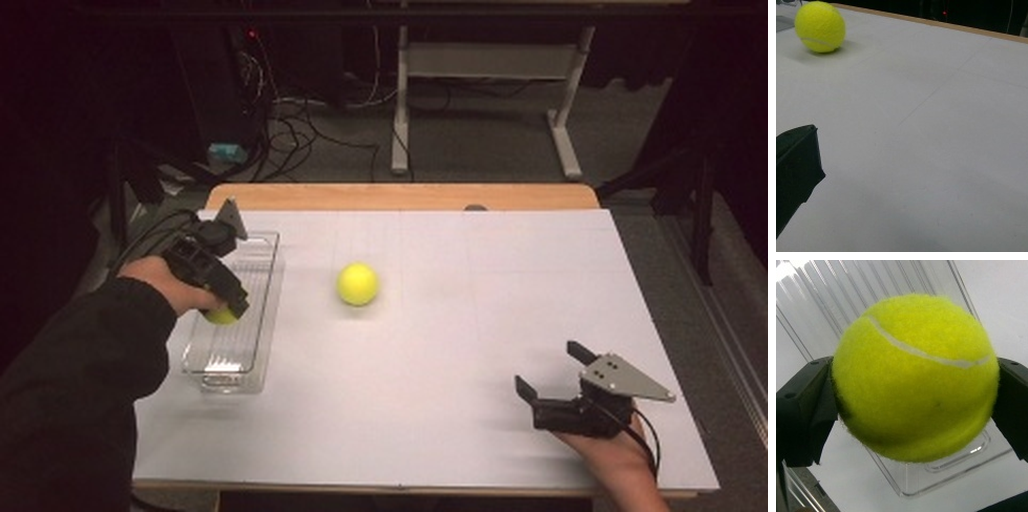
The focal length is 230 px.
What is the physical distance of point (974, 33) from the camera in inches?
16.78

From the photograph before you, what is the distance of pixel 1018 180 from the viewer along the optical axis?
0.522 ft

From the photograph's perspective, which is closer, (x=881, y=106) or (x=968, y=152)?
(x=968, y=152)

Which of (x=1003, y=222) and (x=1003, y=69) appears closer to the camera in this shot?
(x=1003, y=222)

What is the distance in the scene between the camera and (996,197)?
0.489ft

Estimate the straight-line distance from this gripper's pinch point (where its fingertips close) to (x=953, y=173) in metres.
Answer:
0.065

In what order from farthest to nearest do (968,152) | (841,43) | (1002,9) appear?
(1002,9)
(841,43)
(968,152)

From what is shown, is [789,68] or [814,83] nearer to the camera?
[814,83]

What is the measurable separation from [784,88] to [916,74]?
0.152 metres

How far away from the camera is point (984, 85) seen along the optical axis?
0.859ft

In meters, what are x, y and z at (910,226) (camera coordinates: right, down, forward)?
(0.005, 0.060, 0.136)

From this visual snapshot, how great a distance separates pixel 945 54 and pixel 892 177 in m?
0.231

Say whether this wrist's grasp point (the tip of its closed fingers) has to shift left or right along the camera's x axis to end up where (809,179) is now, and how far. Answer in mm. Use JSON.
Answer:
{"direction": "left", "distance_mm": 47}

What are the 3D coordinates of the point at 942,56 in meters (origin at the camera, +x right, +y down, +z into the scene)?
(0.059, -0.101, 0.327)

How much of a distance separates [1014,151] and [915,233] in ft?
0.347

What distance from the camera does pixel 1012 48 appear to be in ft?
1.135

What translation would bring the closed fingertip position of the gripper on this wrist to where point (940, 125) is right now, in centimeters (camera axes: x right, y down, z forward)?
(2.1, -0.9, 9.6)

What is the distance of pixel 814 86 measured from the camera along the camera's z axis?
0.863 ft

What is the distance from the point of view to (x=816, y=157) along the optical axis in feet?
0.287

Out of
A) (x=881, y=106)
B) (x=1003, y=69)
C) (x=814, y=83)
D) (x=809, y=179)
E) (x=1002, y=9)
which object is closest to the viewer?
(x=809, y=179)

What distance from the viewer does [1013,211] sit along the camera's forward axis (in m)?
0.141

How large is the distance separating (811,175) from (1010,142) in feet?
0.538

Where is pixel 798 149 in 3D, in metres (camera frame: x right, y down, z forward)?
(-0.034, 0.008, 0.076)

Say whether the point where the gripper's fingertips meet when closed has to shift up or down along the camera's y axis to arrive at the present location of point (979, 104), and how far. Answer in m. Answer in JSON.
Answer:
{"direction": "up", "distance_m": 0.031}

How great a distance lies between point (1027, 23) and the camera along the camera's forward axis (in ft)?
4.565

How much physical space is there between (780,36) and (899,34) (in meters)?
0.200

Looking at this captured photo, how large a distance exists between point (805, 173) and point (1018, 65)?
0.308 meters
